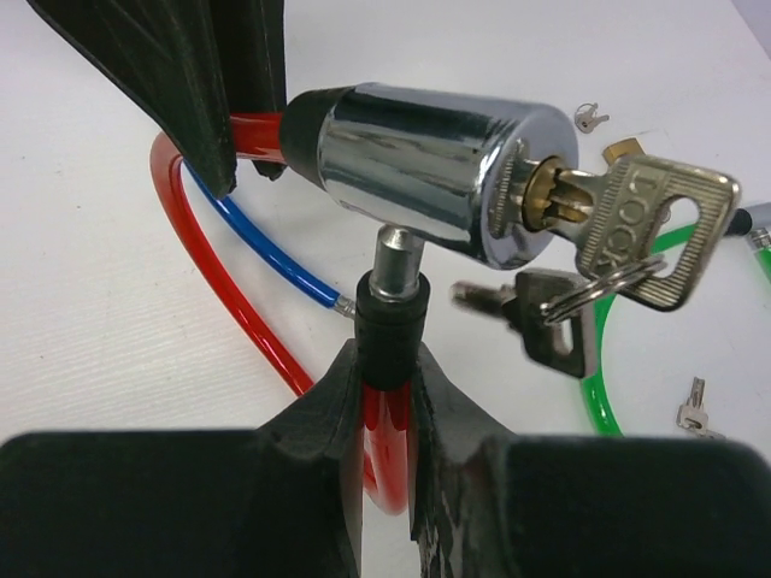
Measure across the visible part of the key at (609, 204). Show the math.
Physical span ≈ 2.6 cm
Edges: (554, 179), (712, 252)
Span in pixels = sqrt((712 - 554)^2 + (252 - 179)^2) = 174 px
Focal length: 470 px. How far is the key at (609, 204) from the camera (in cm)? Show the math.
Depth = focal length * physical span / span in pixels = 470 * 2.6 / 174 = 7.0 cm
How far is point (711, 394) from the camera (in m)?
0.326
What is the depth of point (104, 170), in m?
0.305
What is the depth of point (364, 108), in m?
0.088
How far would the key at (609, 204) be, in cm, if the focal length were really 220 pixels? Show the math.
Depth = focal length * physical span / span in pixels = 220 * 2.6 / 174 = 3.3 cm
